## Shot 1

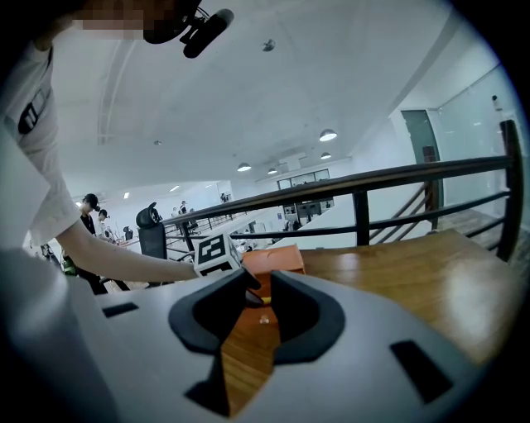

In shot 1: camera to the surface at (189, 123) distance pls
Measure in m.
about 2.53 metres
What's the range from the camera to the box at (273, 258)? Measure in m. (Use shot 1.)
about 0.40 metres
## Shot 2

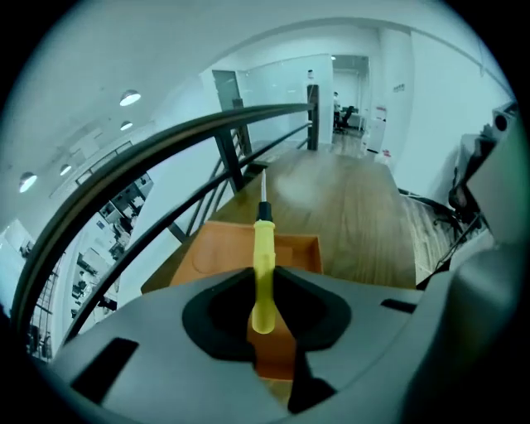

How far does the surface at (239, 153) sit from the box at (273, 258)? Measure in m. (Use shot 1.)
about 5.12 metres
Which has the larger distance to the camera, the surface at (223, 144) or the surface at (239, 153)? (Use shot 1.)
the surface at (239, 153)
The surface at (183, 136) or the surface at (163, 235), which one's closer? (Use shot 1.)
the surface at (163, 235)
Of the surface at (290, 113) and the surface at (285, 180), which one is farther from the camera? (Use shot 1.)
the surface at (285, 180)
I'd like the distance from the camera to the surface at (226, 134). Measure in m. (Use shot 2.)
about 0.43 metres
